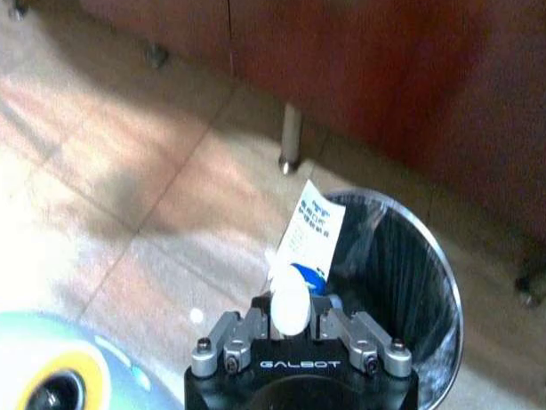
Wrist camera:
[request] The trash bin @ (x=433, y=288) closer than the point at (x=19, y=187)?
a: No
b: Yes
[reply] b: Yes
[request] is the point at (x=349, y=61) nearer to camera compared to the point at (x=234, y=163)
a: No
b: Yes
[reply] b: Yes
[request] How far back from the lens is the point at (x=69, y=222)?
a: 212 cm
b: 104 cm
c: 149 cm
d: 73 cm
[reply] d: 73 cm
